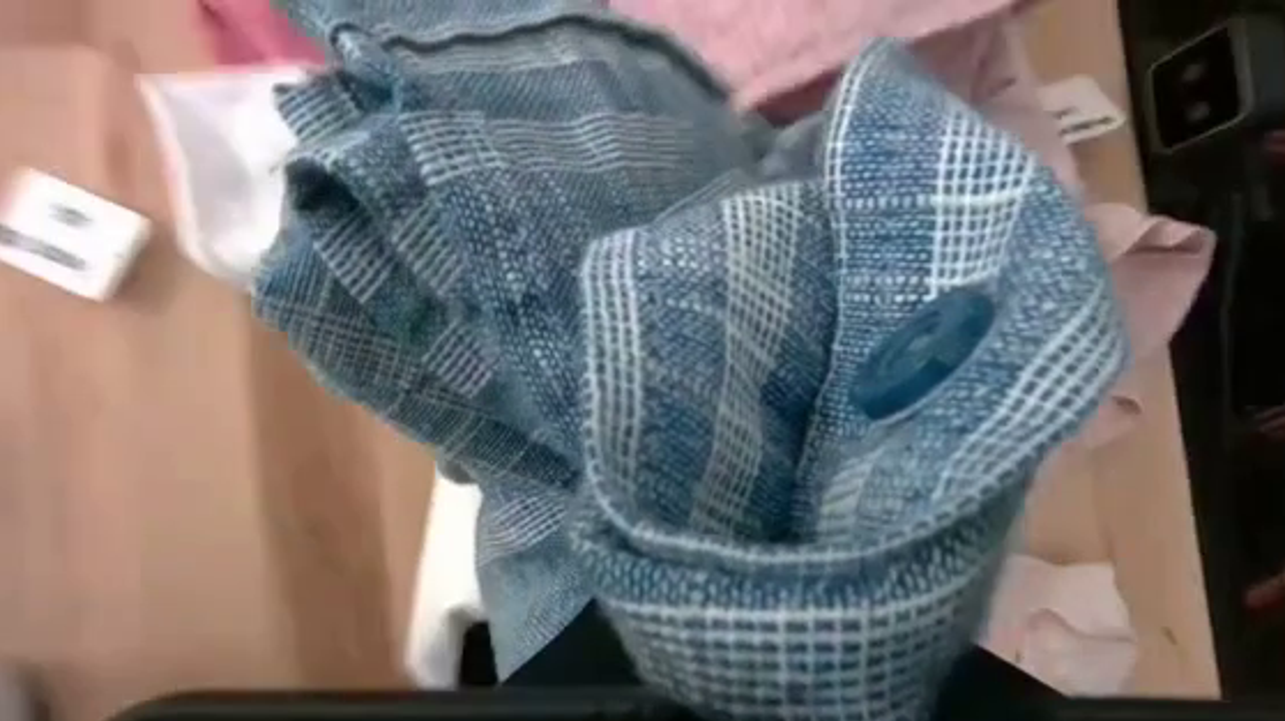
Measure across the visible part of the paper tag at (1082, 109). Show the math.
Physical span ~ 3.2 cm
Edge pixels: (1067, 78), (1096, 136)
Apparent span = sqrt((1096 - 1067)**2 + (136 - 78)**2) = 65 px
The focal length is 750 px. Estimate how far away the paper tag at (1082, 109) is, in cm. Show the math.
Distance from the camera = focal length * physical span / apparent span = 750 * 3.2 / 65 = 36.9 cm
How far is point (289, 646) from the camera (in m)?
0.28
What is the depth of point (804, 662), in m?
0.06
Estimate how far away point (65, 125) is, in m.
0.28
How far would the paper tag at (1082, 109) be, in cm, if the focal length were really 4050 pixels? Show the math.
Distance from the camera = focal length * physical span / apparent span = 4050 * 3.2 / 65 = 199.4 cm
